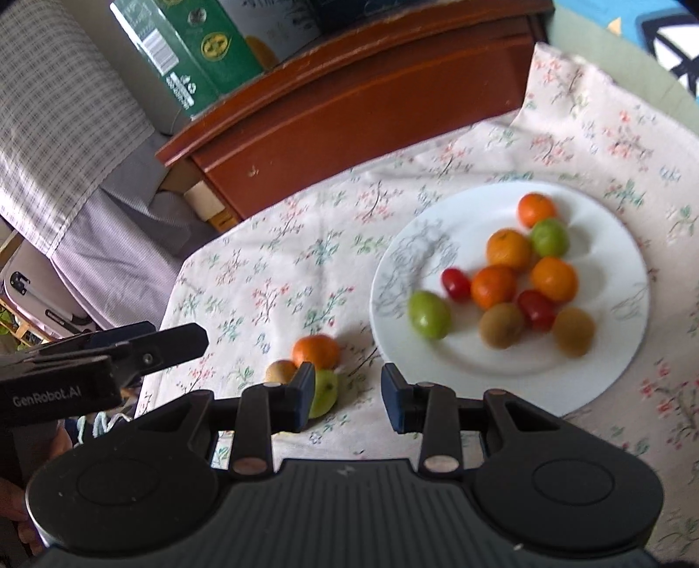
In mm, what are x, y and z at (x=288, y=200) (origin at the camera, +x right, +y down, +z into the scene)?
(-73, -121, 407)

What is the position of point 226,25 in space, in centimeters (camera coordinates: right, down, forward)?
(-11.5, -26.3, 22.1)

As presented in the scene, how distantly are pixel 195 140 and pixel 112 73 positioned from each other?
19.70 inches

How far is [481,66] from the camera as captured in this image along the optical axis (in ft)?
0.857

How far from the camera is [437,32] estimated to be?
228mm

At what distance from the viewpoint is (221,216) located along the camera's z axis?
58.6cm

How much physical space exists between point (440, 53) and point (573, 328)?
0.940ft

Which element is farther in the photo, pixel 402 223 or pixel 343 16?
pixel 343 16

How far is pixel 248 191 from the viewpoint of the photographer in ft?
1.301

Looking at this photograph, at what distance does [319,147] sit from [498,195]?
0.688 ft

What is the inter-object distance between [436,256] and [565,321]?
0.121 metres

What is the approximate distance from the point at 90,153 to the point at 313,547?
0.659 meters

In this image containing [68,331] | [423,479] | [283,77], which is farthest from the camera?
[68,331]

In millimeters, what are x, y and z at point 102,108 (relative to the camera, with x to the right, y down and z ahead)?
(-467, -357, 416)

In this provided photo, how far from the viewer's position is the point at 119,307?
0.576 meters

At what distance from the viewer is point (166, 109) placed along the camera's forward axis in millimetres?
616

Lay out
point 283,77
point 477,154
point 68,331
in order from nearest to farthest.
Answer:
point 283,77 < point 477,154 < point 68,331

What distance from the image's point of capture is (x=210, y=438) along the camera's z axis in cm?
7.6

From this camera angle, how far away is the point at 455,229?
258 mm

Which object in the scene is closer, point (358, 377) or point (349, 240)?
point (358, 377)

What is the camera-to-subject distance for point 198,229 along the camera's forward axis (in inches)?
23.45

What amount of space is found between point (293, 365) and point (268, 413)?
16.1 cm

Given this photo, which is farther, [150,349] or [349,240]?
[349,240]
